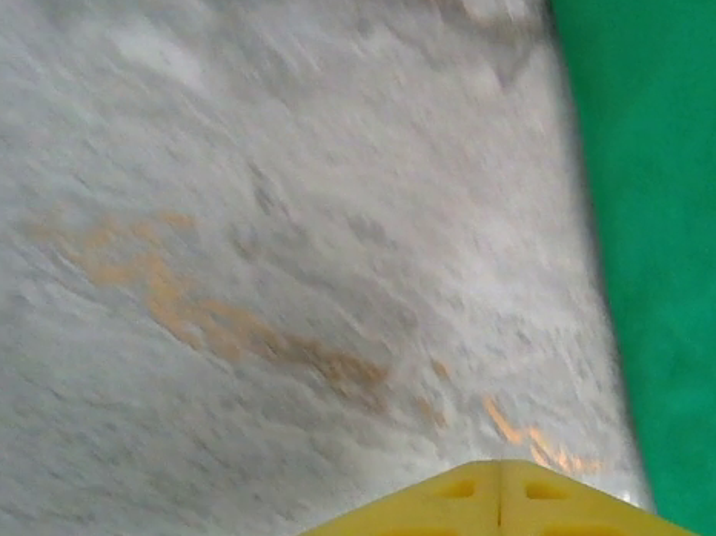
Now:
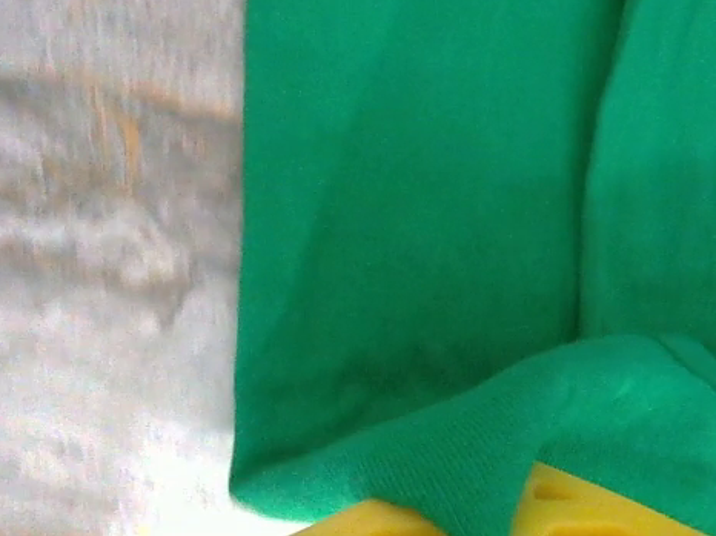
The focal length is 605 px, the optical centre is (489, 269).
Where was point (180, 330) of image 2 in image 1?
[522, 93]
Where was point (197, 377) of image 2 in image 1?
[535, 161]
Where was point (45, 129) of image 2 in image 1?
out of view
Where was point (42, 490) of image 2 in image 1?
[332, 281]
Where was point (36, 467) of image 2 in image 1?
[329, 247]
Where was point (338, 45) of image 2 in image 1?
out of view
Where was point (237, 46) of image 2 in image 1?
out of view
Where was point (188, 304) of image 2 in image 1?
[535, 60]
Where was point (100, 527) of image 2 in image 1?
[393, 350]
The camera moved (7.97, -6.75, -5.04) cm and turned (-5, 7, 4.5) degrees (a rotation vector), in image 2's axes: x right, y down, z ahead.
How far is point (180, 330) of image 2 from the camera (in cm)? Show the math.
Same point in image 1: (522, 93)
Lens distortion: small
Corrected for the turn = (522, 93) rotated by (5, -7, -4.5) degrees = (431, 34)
Parallax in y = 34 - 330 = -296 px
Pixels from centre = 34 - 269 = -235 px
Depth = (focal length × move down - pixels from centre × move ahead) / parallax = (605 × (-6.75) - (-235) × (-5.04)) / (-296) = (-4083.75 - 1184.4) / (-296) = -5268.15 / (-296) = 17.8 cm
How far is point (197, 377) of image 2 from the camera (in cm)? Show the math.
Same point in image 1: (535, 161)
Lens distortion: small
Corrected for the turn = (535, 161) rotated by (5, -7, -4.5) degrees = (450, 105)
Parallax in y = 105 - 377 = -272 px
Pixels from centre = 105 - 269 = -164 px
Depth = (focal length × move down - pixels from centre × move ahead) / parallax = (605 × (-6.75) - (-164) × (-5.04)) / (-272) = (-4083.75 - 826.56) / (-272) = -4910.31 / (-272) = 18.1 cm
